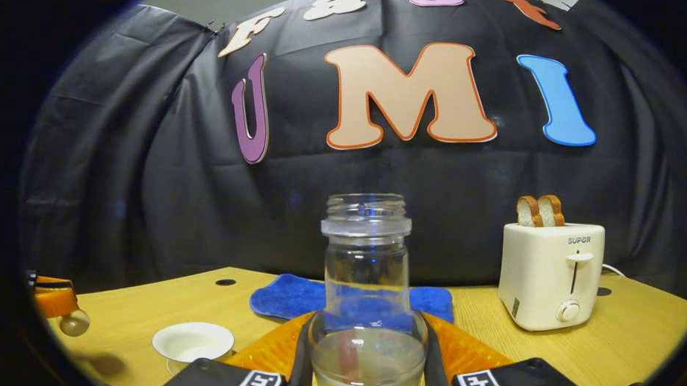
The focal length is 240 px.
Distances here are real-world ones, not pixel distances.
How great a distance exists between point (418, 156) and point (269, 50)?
0.676 meters

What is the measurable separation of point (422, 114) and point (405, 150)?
0.344ft

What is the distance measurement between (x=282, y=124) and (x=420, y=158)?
0.385m

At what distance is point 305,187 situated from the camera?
598mm

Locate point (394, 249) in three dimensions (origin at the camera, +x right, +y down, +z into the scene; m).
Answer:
(0.022, 0.028, 0.100)

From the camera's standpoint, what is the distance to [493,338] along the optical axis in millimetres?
225

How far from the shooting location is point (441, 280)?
0.474 meters

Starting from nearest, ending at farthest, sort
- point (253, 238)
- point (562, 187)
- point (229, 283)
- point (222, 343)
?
point (222, 343)
point (562, 187)
point (229, 283)
point (253, 238)

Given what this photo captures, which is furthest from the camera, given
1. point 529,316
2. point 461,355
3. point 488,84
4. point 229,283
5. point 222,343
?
point 229,283

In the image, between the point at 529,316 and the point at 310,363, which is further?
the point at 529,316

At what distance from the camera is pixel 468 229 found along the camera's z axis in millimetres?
451

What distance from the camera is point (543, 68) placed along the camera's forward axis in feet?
1.244

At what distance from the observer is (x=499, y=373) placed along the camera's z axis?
4.8cm

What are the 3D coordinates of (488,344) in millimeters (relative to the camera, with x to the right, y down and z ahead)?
(194, 233, 214)

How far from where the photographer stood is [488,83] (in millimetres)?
437

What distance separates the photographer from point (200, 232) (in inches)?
30.28

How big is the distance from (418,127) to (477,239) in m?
0.312

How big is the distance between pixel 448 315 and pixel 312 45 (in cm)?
85.9

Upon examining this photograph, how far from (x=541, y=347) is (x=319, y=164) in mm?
612

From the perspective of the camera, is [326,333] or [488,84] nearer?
[326,333]

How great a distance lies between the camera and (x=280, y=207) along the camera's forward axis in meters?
0.622

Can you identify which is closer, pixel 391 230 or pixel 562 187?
pixel 391 230

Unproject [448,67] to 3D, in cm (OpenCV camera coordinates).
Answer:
(24.3, -36.2, 46.8)
